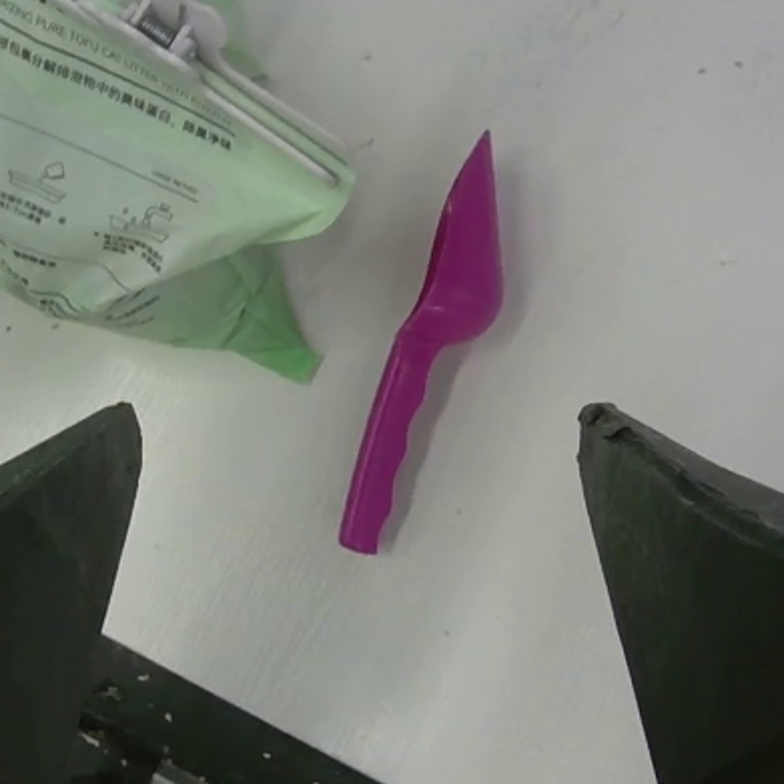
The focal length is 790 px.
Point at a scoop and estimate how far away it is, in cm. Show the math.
Position in the image: (458, 305)
Endpoints: (362, 551), (494, 196)
Size in pixels = sqrt((494 - 362)^2 + (551 - 196)^2) = 379 px
True size ≈ 19.2 cm
Depth = focal length * true size / size in pixels = 790 * 19.2 / 379 = 40.0 cm
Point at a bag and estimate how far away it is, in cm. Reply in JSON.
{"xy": [97, 175], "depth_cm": 31.5}
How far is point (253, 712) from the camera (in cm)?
39.9
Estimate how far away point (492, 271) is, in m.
0.394
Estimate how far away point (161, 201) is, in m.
0.312
